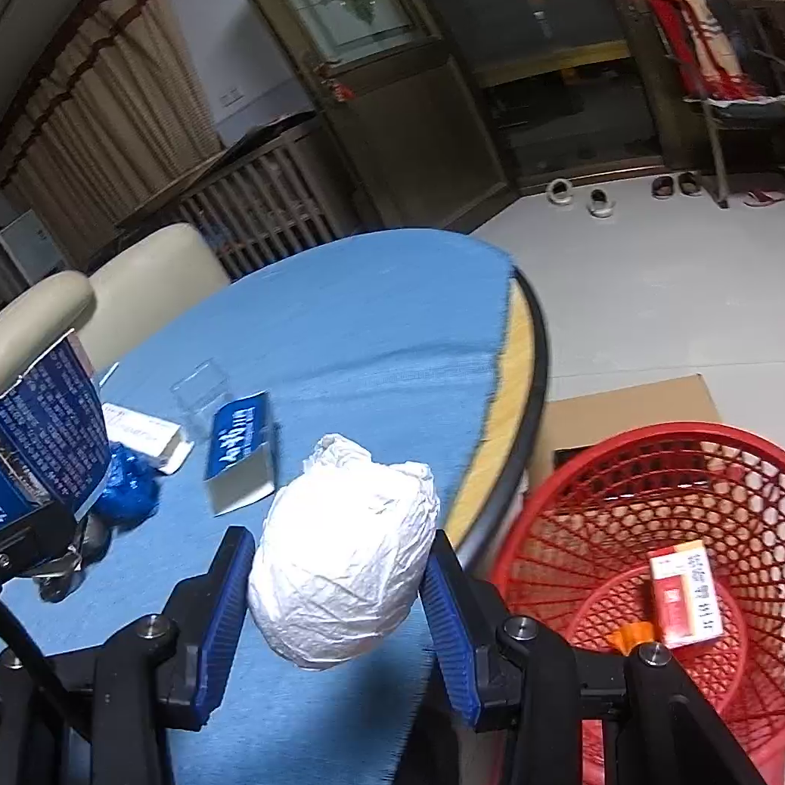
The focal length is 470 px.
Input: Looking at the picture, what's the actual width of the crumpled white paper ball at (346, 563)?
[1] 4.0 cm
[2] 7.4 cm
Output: 1
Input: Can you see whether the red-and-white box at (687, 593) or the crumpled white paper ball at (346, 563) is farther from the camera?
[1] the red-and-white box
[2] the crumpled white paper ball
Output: 1
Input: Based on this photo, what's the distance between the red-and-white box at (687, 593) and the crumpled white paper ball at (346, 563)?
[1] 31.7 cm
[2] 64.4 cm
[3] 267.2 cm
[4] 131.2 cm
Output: 1
